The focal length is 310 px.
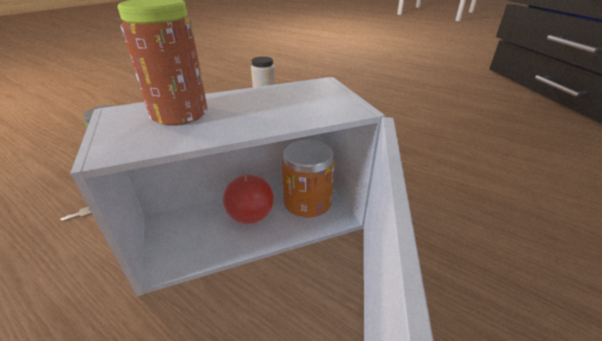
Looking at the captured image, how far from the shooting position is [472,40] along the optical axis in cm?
152.7

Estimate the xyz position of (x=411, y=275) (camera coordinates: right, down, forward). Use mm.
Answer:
(72, 69, 203)

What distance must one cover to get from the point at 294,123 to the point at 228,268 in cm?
23.2

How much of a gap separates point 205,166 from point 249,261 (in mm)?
173

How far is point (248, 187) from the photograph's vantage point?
0.470 metres

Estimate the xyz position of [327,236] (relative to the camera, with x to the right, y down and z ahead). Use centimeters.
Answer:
(4.2, 10.5, 49.1)

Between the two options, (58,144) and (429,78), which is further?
(429,78)

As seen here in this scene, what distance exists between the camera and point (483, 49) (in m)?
1.401

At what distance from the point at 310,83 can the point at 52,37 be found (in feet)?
5.872

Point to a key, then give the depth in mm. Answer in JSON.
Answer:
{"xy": [80, 213], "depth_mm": 537}

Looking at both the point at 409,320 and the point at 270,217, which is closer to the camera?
the point at 409,320

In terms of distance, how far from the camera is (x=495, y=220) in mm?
527

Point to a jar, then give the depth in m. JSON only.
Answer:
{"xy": [165, 60], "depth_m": 0.324}

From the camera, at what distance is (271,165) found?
0.563 meters

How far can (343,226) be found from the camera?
50.4 cm

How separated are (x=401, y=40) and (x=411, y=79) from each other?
570 mm

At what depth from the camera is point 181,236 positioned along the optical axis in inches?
19.18

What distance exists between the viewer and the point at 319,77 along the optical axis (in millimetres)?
1107

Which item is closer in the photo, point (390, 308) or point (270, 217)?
point (390, 308)
